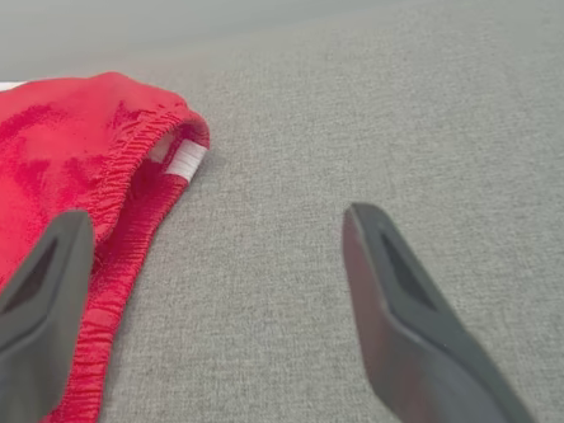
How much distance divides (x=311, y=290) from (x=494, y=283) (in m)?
0.065

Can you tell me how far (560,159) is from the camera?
0.274m

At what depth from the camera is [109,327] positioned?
0.241m

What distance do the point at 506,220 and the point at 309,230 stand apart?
0.076m

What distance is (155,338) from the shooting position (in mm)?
245

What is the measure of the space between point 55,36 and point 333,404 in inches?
25.55

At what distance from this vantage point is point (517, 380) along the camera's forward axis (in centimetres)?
21.3

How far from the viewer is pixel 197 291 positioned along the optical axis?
10.13 inches

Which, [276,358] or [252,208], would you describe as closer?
[276,358]

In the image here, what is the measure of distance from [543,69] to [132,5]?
0.516m

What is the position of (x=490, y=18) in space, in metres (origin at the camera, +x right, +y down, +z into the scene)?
(0.122, -0.113, 0.369)

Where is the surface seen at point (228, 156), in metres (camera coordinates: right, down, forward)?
(-0.027, -0.028, 0.315)

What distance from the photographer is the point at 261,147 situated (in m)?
0.317

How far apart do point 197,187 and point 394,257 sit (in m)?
0.216

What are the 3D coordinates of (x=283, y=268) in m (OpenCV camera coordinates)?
(0.000, 0.022, 0.258)

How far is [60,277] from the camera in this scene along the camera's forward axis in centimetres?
8.7

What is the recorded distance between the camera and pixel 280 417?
217mm

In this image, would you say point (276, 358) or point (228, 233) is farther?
point (228, 233)

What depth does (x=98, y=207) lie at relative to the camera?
0.853 feet

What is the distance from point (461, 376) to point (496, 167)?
0.215m
